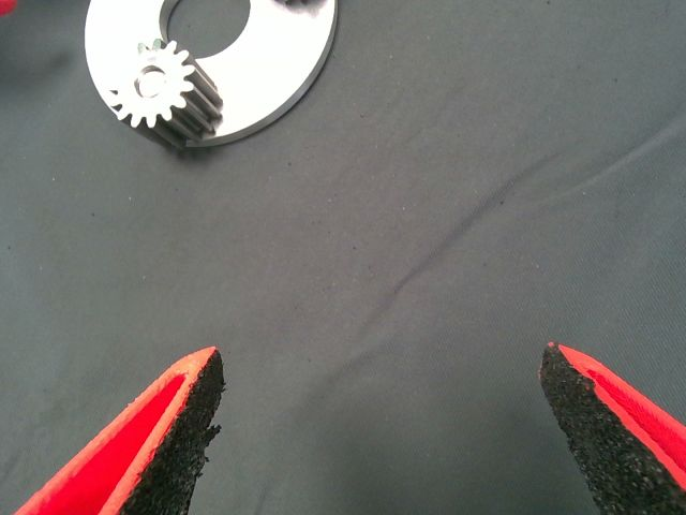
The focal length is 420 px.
<question>The mounted gear near (162, 88) and the point at (13, 258): which is further from the camera?
Options: the point at (13, 258) | the mounted gear near (162, 88)</question>
<answer>the point at (13, 258)</answer>
<question>Is the point at (229, 240) less than 10 centimeters from the camera?
Options: Yes | No</question>
<answer>No</answer>
<question>Let me know the depth of the disc near (280, 64).
Options: 20 centimeters | 35 centimeters</question>
<answer>20 centimeters</answer>
<question>Along the viewing direction, how far away is the point at (198, 202)?
Options: 7 centimeters | 20 centimeters | 12 centimeters</question>
<answer>20 centimeters</answer>
<question>Distance of the point at (531, 201) from the lens?
Options: 18 centimeters | 6 centimeters | 3 centimeters | 10 centimeters</question>
<answer>18 centimeters</answer>
<question>What's the depth of the point at (234, 218) in this frame?
Options: 12 centimeters | 20 centimeters | 34 centimeters | 7 centimeters</question>
<answer>20 centimeters</answer>
<question>Tell me how far into the scene the point at (449, 203) sits, measured from the camera.
Options: 19 centimeters | 4 centimeters | 9 centimeters | 39 centimeters</question>
<answer>19 centimeters</answer>
